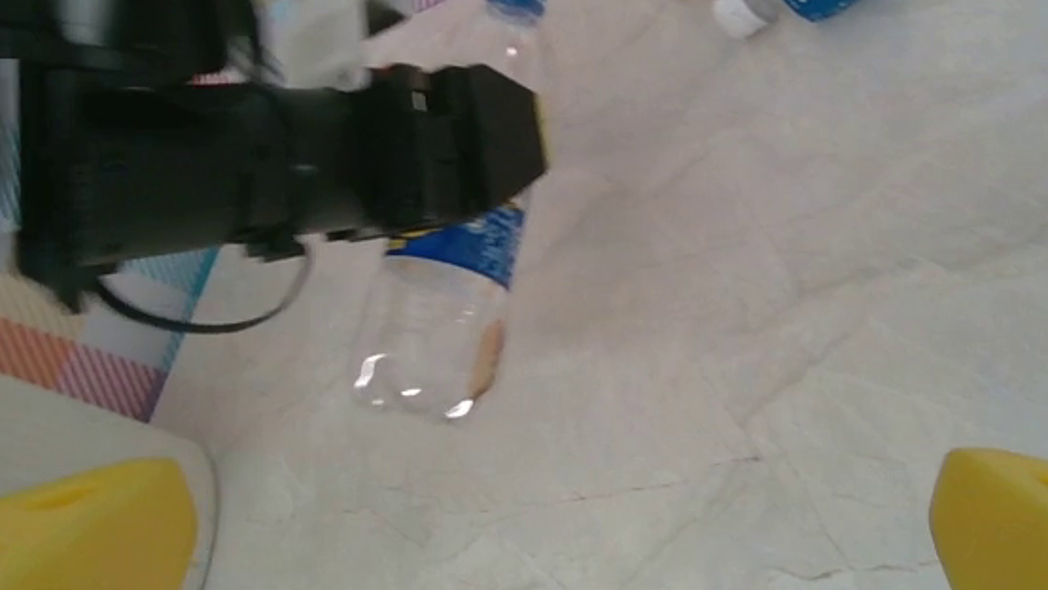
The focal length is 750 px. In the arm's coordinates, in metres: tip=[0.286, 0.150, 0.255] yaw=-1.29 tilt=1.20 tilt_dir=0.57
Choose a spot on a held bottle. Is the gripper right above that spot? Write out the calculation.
Held bottle: at (454, 254)
Spot straight below the gripper: below the image
Gap right in the image: about -0.129 m
Gap up in the image: about 0.144 m
Image right, in the arm's axes = (cos(yaw), sin(yaw)) = (cos(-1.29), sin(-1.29)) = (0.277, -0.961)
Image up, in the arm's axes = (-sin(yaw), cos(yaw)) = (0.961, 0.277)
Move = gap right * image right + gap up * image up = -0.129 * (0.277, -0.961) + 0.144 * (0.961, 0.277) = (0.103, 0.164) m
Goal = tip + move = (0.286, 0.150) + (0.103, 0.164) = (0.389, 0.314) m
Length of the move = sqrt(0.103^2 + 0.164^2) = 0.194 m
Lined up (within 0.02 m)? 0.194 >= 0.02, so no
